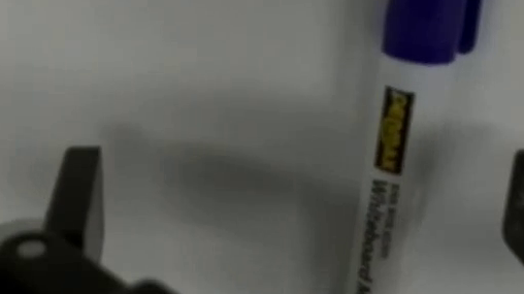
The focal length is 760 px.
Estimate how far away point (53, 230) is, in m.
0.124
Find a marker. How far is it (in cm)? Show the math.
Pixel: (432, 18)
Edge pixels: (372, 97), (447, 110)
Apparent size = √((447 − 372)² + (110 − 97)²) = 76 px
Real size ≈ 1.6 cm
Depth = focal length × real size / apparent size = 760 × 1.6 / 76 = 16.0 cm
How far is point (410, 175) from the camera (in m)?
0.169
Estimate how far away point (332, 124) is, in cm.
18.0
